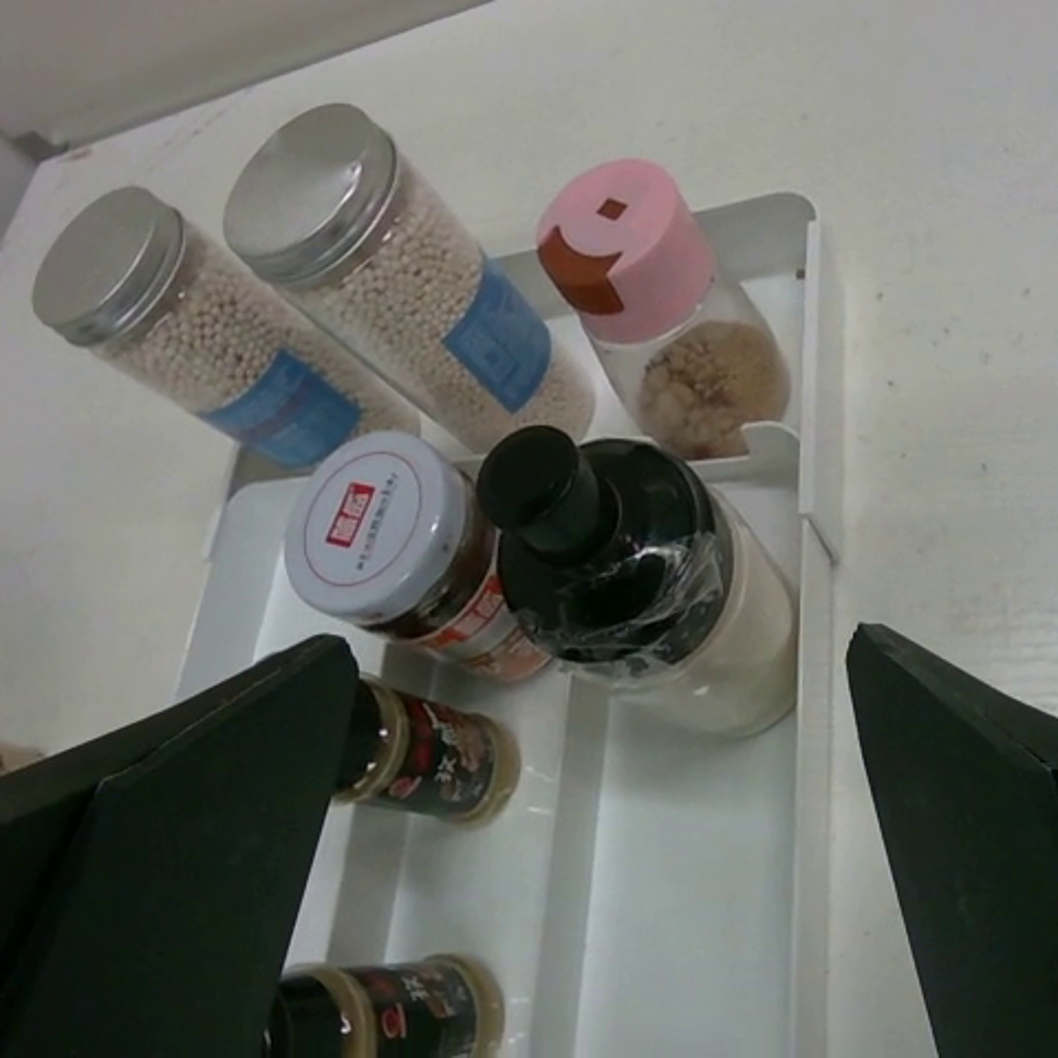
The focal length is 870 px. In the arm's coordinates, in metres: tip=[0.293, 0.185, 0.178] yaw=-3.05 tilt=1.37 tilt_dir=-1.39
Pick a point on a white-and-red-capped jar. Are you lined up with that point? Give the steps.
White-and-red-capped jar: pixel (393, 541)
Going straight down, the gripper lands at: (790, 784)
Error right in the image ≈ -0.094 m
Error up in the image ≈ 0.066 m
Image right, in the arm's axes = (cos(yaw), sin(yaw)) = (cos(-3.05), sin(-3.05)) = (-0.996, -0.091)
Image up, in the arm's axes = (-sin(yaw), cos(yaw)) = (0.091, -0.996)
Move = error right × image right + error up × image up = -0.094 × (-0.996, -0.091) + 0.066 × (0.091, -0.996) = (0.100, -0.057) m
New position = tip + move = (0.293, 0.185) + (0.100, -0.057) = (0.393, 0.128) m
Distance to move = √(0.100² + (-0.057)²) = 0.115 m
Lined up (within 0.02 m)? 0.115 ≥ 0.02, so no
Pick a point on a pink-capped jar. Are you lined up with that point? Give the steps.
Pink-capped jar: pixel (635, 265)
Going straight down, the gripper lands at: (790, 784)
Error right in the image ≈ -0.010 m
Error up in the image ≈ 0.132 m
Image right, in the arm's axes = (cos(yaw), sin(yaw)) = (cos(-3.05), sin(-3.05)) = (-0.996, -0.091)
Image up, in the arm's axes = (-sin(yaw), cos(yaw)) = (0.091, -0.996)
Move = error right × image right + error up × image up = -0.010 × (-0.996, -0.091) + 0.132 × (0.091, -0.996) = (0.022, -0.131) m
New position = tip + move = (0.293, 0.185) + (0.022, -0.131) = (0.315, 0.054) m
Distance to move = √(0.022² + (-0.131)²) = 0.133 m
Lined up (within 0.02 m)? 0.133 ≥ 0.02, so no
